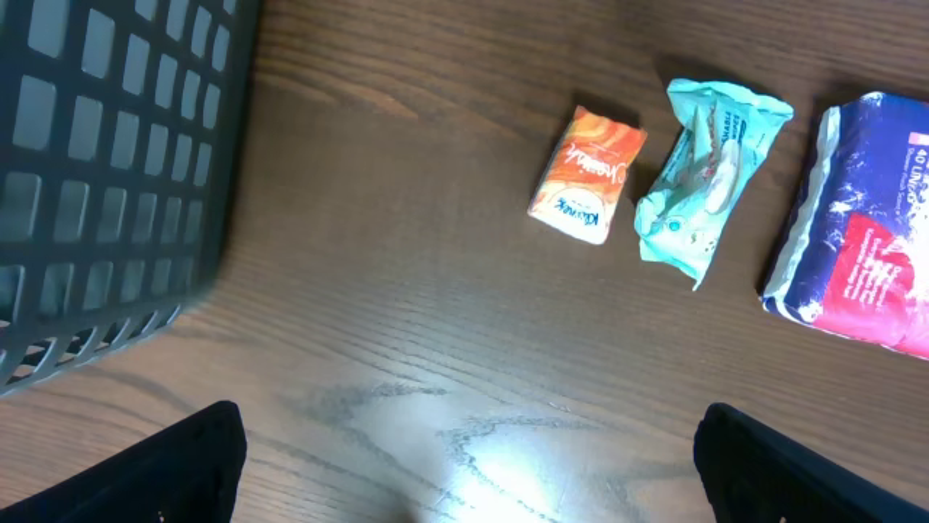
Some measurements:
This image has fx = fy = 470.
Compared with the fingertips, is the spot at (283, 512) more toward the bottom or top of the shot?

Bottom

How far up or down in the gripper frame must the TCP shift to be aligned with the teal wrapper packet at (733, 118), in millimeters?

Up: 28 millimeters

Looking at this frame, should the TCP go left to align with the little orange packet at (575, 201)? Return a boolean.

False

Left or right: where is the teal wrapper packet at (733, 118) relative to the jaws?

Right

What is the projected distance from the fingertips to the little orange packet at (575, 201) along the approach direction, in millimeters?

203 millimeters

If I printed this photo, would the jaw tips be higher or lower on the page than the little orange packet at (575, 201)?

Lower

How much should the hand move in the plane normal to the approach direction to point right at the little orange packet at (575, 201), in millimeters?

Right: 65 millimeters and down: 20 millimeters

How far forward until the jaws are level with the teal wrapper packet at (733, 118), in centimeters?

21.0 centimeters

